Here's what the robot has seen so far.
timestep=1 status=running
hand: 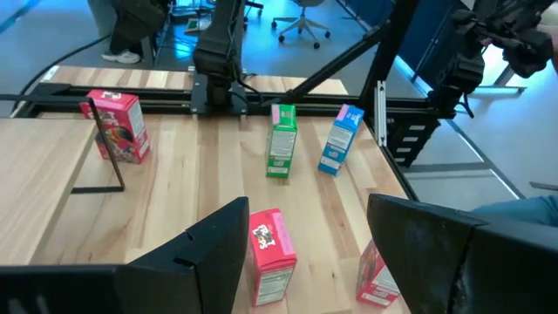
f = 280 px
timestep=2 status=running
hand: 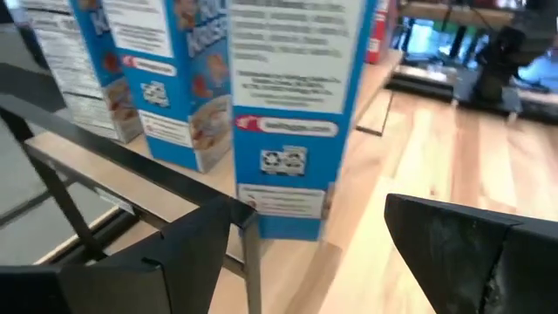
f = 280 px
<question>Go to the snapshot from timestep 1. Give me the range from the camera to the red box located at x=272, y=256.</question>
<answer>Close to 304 mm.</answer>
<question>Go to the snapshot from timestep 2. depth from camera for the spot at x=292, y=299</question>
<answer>That's 271 mm.</answer>
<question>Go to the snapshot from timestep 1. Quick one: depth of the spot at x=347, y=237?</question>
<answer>The depth is 483 mm.</answer>
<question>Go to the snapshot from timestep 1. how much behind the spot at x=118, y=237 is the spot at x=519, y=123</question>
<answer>The spot at x=519, y=123 is 2584 mm farther back.</answer>
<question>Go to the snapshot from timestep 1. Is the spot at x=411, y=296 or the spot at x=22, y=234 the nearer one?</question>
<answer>The nearer one is the spot at x=411, y=296.</answer>
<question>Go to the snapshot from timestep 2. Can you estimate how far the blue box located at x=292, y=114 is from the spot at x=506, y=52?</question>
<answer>They're about 614 mm apart.</answer>
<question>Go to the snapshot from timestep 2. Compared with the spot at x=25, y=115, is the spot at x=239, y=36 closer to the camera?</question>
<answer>yes</answer>
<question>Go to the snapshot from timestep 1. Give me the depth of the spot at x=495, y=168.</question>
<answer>Its depth is about 2371 mm.</answer>
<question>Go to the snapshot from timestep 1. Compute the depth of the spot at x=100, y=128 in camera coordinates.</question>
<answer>Close to 377 mm.</answer>
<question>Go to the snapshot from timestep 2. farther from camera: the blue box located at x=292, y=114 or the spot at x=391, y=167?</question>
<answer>The spot at x=391, y=167 sits farther back.</answer>
